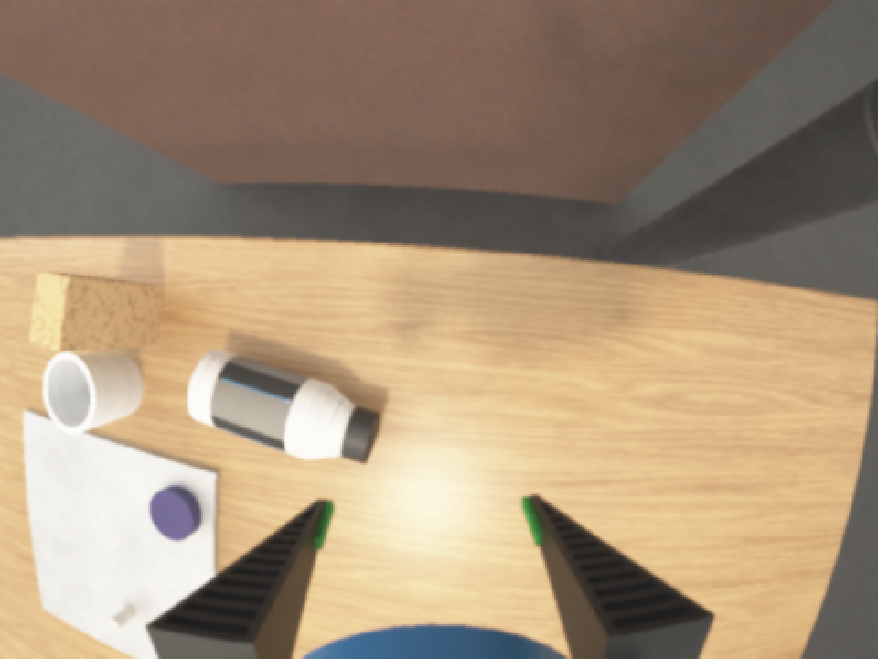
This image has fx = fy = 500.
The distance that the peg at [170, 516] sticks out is 0.012 m.
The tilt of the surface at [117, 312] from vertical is 0°.
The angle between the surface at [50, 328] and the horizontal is 1°.
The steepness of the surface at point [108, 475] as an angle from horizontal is 0°.
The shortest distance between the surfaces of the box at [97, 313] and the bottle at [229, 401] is 0.059 m.
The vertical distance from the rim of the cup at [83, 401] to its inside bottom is 0.049 m.
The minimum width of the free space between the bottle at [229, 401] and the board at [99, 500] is 0.039 m.
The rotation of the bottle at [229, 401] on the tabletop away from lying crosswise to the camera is 15°.
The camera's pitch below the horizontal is 85°.
